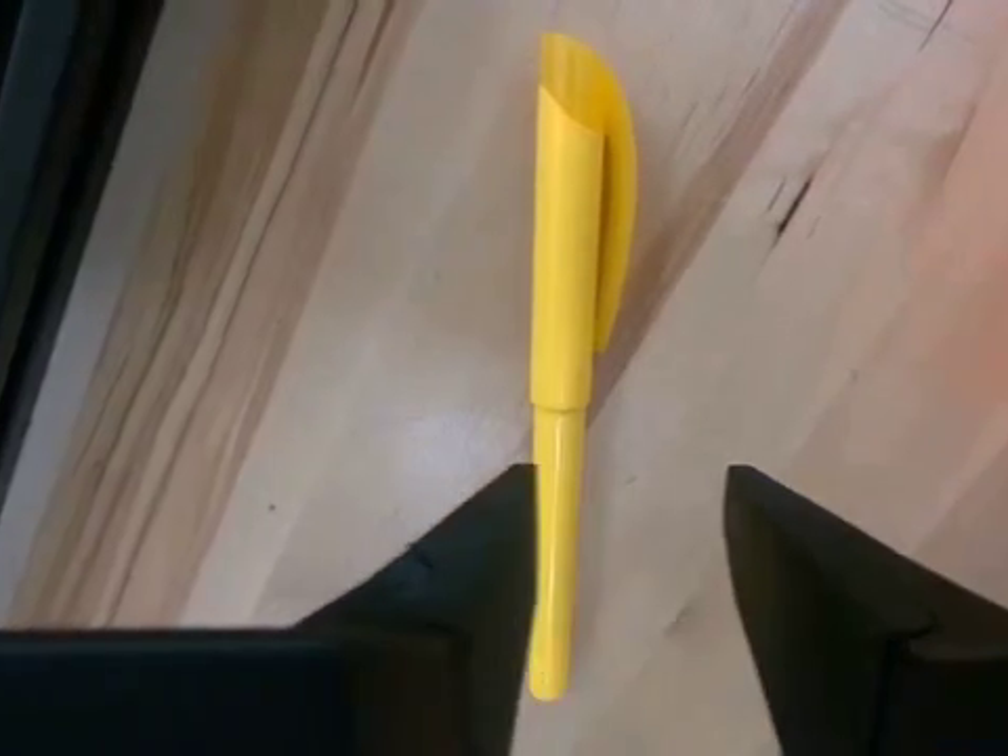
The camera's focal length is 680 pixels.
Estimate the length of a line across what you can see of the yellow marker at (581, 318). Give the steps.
Actual span ≈ 11.3 cm
Edge pixels: (574, 602), (589, 48)
Span in pixels = √((589 - 574)² + (602 - 48)²) = 554 px
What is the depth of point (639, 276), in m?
0.131
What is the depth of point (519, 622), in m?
0.087
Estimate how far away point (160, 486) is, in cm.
13.7
